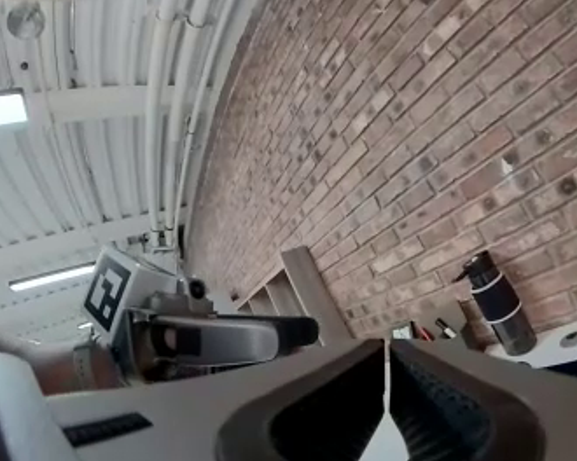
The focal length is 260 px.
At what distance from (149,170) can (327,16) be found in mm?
1863

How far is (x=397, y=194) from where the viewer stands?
69.8 cm

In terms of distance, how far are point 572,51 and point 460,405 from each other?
24.65 inches

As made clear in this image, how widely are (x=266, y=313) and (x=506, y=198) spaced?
1.36 m

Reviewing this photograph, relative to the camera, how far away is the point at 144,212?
348.0 centimetres

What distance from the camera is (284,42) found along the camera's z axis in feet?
3.35

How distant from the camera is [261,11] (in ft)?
3.79

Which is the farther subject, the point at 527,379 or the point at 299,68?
the point at 299,68

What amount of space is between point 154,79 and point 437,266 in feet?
5.65

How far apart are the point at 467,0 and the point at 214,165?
194.3 cm

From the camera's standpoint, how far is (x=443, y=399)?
60 millimetres

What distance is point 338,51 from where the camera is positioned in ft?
2.52

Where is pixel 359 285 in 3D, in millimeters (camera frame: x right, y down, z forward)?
(248, 204, 939)

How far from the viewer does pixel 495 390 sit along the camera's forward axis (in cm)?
4.9

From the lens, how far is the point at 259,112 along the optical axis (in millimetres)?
1296

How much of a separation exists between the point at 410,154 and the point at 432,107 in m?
0.14

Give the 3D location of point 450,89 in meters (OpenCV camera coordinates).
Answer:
(0.354, -0.334, 0.488)

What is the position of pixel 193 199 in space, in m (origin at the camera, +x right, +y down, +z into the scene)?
(-1.030, -0.315, 2.970)

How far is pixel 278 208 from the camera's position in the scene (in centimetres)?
132.3

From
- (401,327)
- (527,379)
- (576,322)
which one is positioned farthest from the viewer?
(401,327)

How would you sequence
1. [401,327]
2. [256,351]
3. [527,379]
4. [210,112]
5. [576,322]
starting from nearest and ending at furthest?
[527,379] → [256,351] → [576,322] → [401,327] → [210,112]

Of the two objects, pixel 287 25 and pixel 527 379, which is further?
pixel 287 25

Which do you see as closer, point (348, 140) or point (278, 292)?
point (348, 140)
